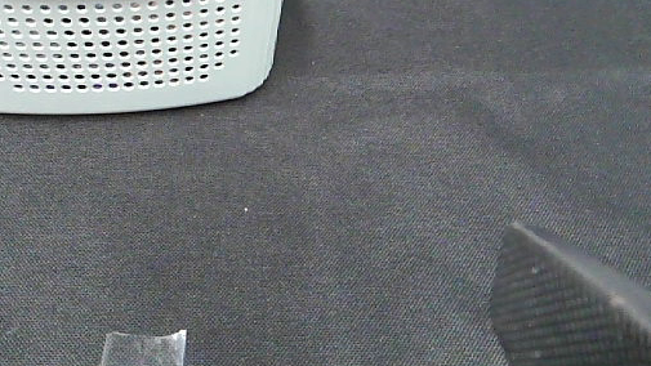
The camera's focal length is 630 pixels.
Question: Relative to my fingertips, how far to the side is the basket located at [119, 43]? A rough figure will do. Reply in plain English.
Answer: The sideways correction needed to align the end effector with the basket located at [119, 43] is 7 cm to the left.

